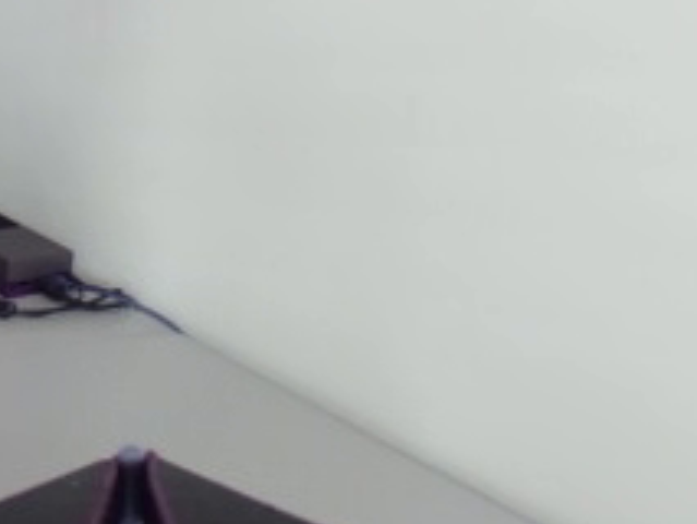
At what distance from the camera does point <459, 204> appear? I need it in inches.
I'd estimate 29.6 in.
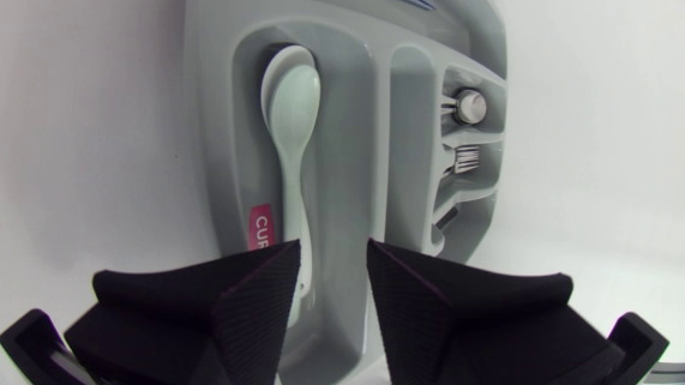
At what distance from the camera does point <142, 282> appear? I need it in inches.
I'd estimate 1.7 in.
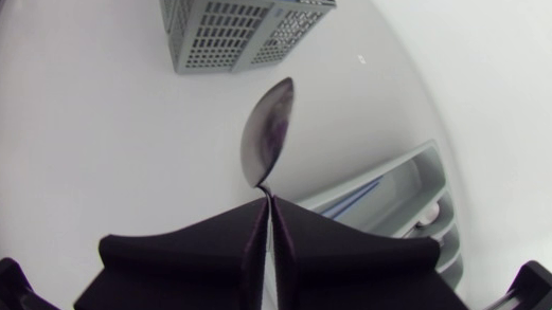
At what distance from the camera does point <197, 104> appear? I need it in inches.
I'd estimate 9.3 in.
